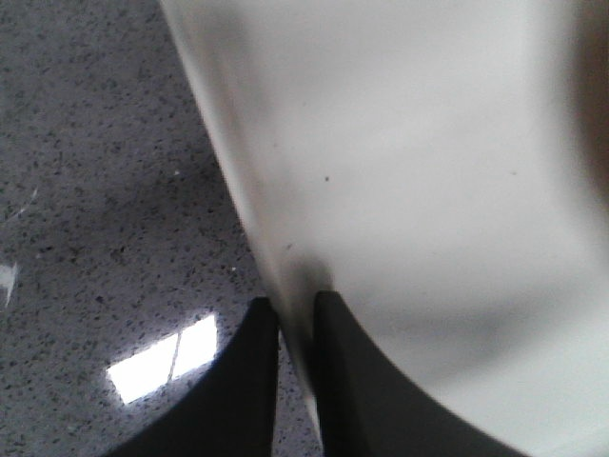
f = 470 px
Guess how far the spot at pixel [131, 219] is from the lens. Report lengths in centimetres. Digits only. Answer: 23.7
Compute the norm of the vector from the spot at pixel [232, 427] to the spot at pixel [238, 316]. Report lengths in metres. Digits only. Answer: 0.179
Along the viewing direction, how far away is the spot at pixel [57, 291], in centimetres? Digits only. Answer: 23.5
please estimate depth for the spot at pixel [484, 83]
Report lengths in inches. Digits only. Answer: 5.0
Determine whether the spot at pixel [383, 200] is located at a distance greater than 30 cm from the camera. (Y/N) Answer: N
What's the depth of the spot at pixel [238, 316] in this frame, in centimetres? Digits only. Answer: 24.0
